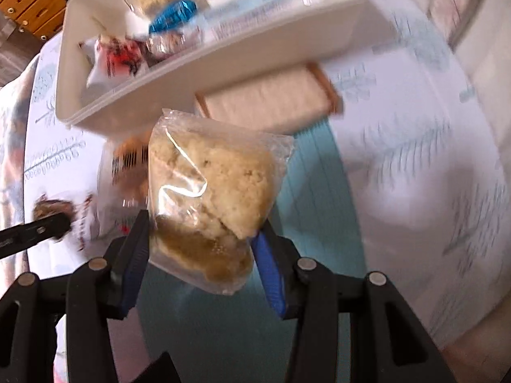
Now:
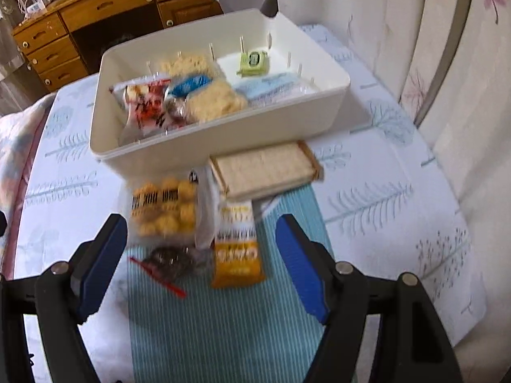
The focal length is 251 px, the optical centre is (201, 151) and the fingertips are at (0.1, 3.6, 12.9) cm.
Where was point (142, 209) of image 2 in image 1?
[122, 174]
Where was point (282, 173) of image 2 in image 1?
[289, 108]
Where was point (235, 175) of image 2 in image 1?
[229, 117]
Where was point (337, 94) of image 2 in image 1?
[351, 4]
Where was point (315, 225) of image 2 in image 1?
[334, 176]
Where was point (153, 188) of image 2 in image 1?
[133, 146]
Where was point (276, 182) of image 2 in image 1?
[281, 121]
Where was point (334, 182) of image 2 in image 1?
[357, 117]
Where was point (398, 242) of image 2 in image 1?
[433, 196]
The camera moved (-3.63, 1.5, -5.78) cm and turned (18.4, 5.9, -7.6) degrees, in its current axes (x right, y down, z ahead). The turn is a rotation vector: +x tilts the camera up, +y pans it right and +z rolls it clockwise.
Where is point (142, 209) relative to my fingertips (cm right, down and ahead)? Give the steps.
Same point in image 1: (122, 174)
Lens distortion: small
Without the rotation = (122, 174) rotated by (-18.4, -5.9, 7.6) degrees = (76, 249)
Shift in x = 76 − 142 = -66 px
Pixels from centre = 76 − 201 = -125 px
Depth = (focal length × move right − pixels from centre × move ahead) ÷ shift = (251 × (-3.63) − (-125) × (-5.78)) ÷ (-66) = (-911.13 − 722.5) ÷ (-66) = -1633.63 ÷ (-66) = 24.8 cm
Right of the camera ≈ -6.0 cm
Down from the camera ≈ 6.0 cm
Offset = (right, down, depth) − fingertips = (-6.0, 6.0, 24.8) − (0.1, 3.6, 12.9) = (-6.1, 2.4, 11.9) cm
Between the fingers? no
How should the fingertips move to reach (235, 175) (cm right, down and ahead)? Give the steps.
Same point in image 1: (229, 117)
Lens distortion: small
Without the rotation = (229, 117) rotated by (-18.4, -5.9, 7.6) degrees = (202, 200)
Shift in x = 202 − 235 = -33 px
Pixels from centre = 202 − 201 = 1 px
Depth = (focal length × move right − pixels from centre × move ahead) ÷ shift = (251 × (-3.63) − 1 × (-5.78)) ÷ (-33) = (-911.13 − (-5.78)) ÷ (-33) = -905.35 ÷ (-33) = 27.4 cm
Right of the camera = (x − centre x) × depth ÷ focal length = (235 − 201) × 27.4 ÷ 251 = 3.7 cm
Down from the camera = (y − centre y) × depth ÷ focal length = (175 − 151) × 27.4 ÷ 251 = 2.6 cm
Offset = (right, down, depth) − fingertips = (3.7, 2.6, 27.4) − (0.1, 3.6, 12.9) = (3.6, -1.0, 14.5) cm
Between the fingers? no
